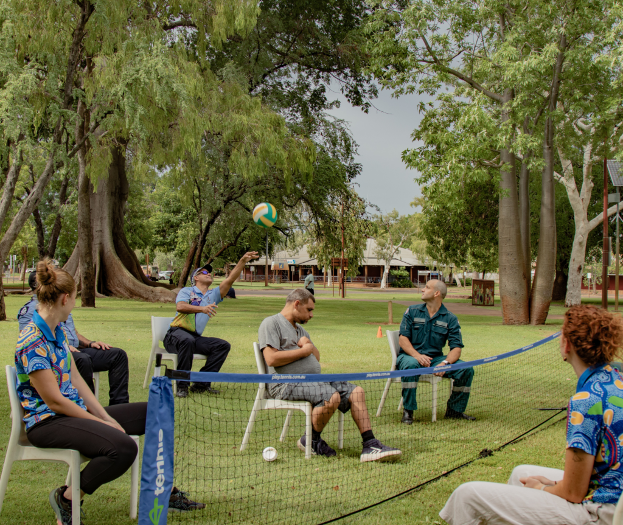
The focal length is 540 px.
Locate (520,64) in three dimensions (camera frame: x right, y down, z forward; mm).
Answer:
(5953, -5650, 15484)

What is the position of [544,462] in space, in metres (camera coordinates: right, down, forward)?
(1.96, 1.68, 4.57)

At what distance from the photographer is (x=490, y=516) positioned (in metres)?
2.52

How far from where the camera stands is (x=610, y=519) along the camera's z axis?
233 cm

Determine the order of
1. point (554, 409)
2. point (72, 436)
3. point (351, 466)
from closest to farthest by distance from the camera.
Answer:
point (72, 436)
point (351, 466)
point (554, 409)

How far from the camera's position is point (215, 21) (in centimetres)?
1659

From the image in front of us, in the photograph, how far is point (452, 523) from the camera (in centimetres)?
264

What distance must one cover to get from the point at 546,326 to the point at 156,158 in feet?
44.9

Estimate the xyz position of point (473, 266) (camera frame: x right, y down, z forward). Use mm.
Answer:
(11158, 293, 37406)

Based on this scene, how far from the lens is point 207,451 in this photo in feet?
15.4

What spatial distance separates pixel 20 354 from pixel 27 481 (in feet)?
4.93

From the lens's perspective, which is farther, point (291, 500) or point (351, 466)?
point (351, 466)

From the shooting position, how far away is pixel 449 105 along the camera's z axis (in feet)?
63.1

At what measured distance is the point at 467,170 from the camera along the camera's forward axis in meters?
17.4

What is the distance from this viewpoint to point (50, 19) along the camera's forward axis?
13258 mm

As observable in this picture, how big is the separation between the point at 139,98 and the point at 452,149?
29.4 ft

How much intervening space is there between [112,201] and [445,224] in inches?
656

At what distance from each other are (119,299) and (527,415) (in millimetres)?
20462

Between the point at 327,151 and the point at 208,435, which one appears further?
the point at 327,151

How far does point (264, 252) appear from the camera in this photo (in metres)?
57.9

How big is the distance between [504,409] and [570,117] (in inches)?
640

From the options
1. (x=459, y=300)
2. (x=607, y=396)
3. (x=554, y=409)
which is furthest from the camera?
(x=459, y=300)

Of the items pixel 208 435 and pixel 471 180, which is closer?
pixel 208 435
